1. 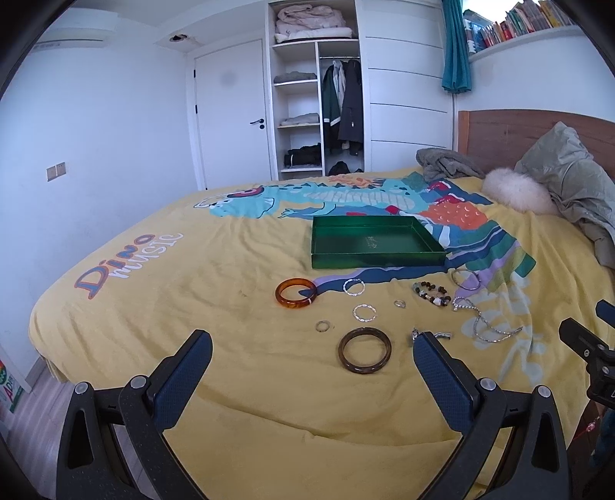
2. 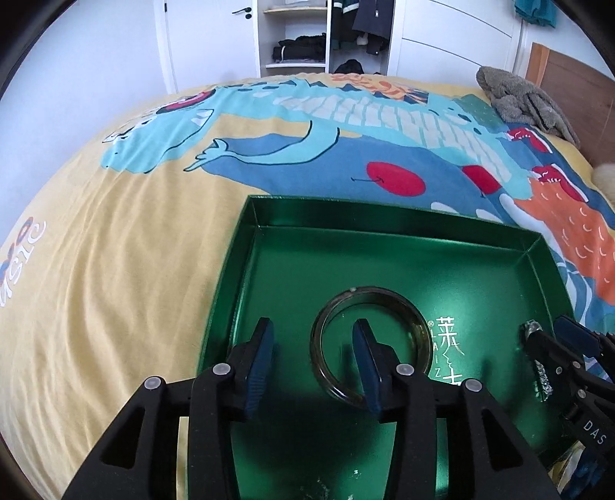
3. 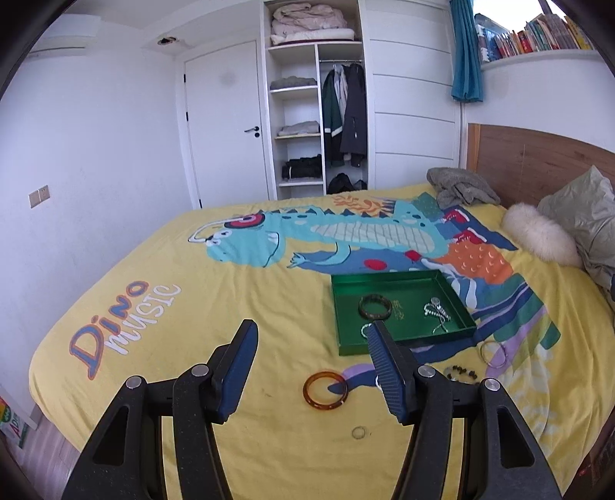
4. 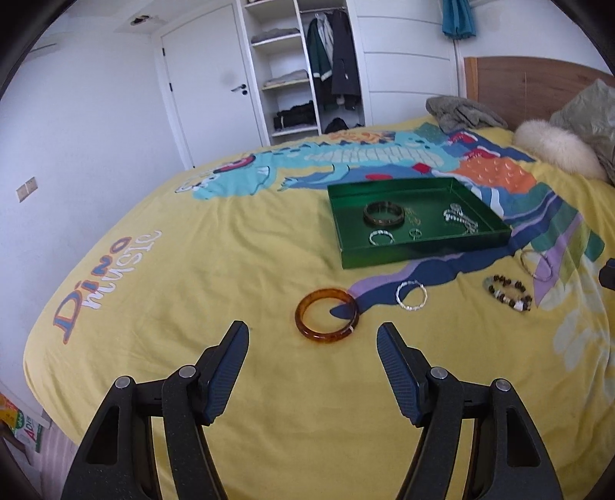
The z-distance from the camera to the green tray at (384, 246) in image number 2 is 181 mm.
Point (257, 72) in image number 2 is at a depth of 991 mm.
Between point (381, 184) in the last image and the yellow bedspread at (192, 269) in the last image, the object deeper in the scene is point (381, 184) in the last image.
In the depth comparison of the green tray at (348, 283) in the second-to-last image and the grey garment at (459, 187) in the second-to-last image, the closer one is the green tray.
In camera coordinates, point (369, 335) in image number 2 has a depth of 103 mm.
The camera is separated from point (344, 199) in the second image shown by 166 mm.
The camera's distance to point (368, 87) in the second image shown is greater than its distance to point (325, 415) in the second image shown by 397 mm.
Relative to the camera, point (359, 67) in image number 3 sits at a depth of 1303 mm.
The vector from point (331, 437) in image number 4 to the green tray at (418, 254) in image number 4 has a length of 257 mm.
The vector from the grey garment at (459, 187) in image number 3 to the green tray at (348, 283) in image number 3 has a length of 710 mm.
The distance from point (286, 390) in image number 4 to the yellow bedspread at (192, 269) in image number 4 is 274 mm.
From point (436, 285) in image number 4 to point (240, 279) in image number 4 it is 275 mm.
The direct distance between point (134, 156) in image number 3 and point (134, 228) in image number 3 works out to 633 mm.
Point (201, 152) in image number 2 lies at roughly 270 mm from the camera.
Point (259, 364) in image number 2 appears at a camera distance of 90 mm.
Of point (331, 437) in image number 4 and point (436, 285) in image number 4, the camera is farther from point (436, 285) in image number 4.
